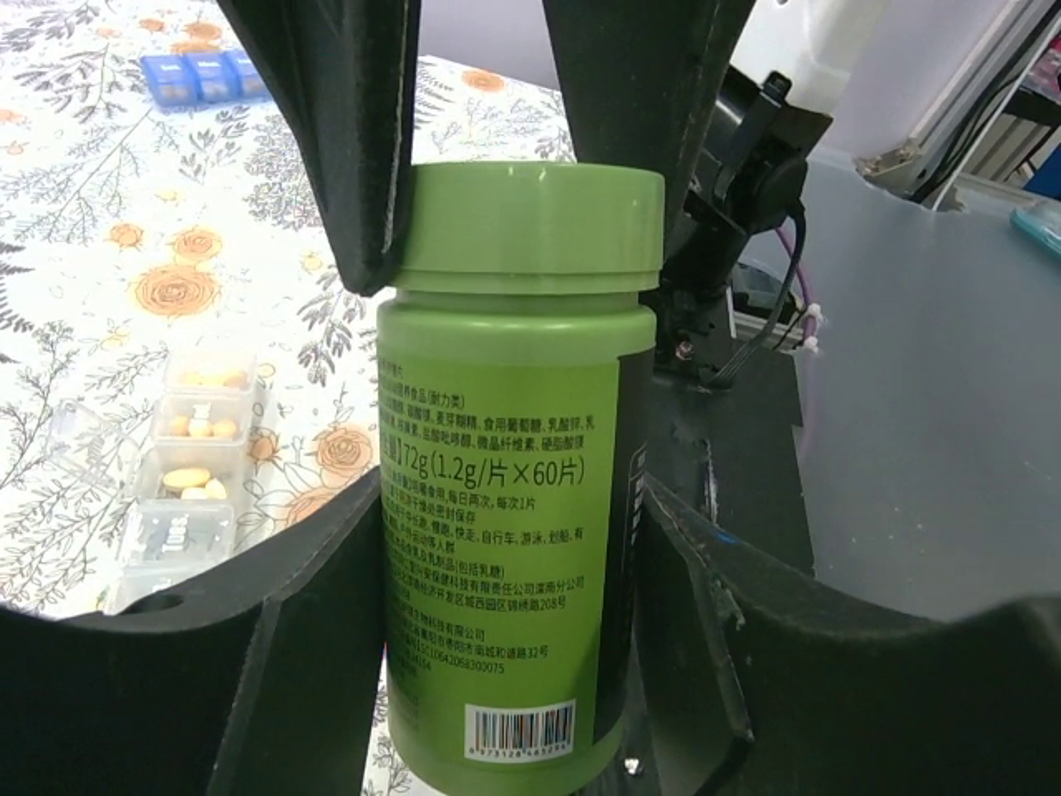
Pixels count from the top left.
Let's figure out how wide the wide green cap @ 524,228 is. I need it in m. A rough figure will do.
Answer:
0.02 m
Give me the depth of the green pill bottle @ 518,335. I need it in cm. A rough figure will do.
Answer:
9 cm
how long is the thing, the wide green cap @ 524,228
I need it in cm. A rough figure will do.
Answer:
4 cm
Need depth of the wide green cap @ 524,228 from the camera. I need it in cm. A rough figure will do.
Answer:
9 cm
